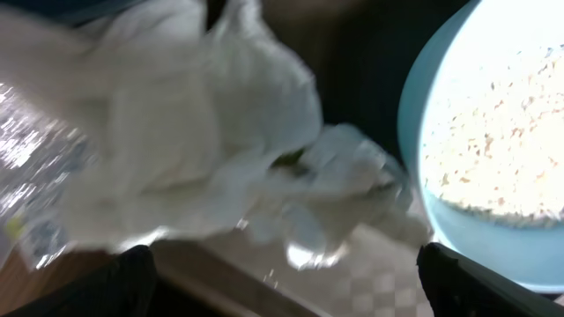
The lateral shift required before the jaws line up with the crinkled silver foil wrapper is 91 mm left.
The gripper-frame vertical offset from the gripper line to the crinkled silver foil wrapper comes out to 22 mm up.
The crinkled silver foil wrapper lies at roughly 110 mm from the camera.
